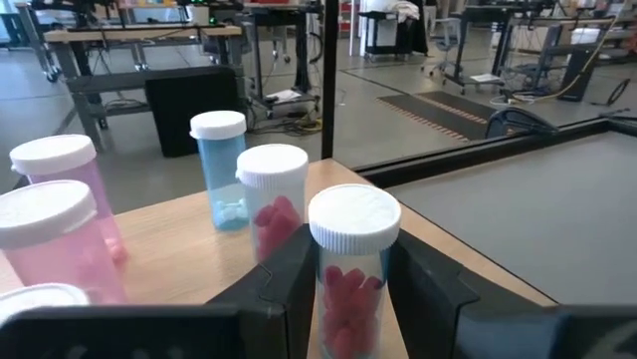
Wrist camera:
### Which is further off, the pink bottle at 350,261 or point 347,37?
point 347,37

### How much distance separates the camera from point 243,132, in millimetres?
165

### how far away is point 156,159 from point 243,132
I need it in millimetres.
2402

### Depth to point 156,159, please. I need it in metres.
2.282

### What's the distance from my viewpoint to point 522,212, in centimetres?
28.3

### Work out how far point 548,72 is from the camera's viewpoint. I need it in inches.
138.9

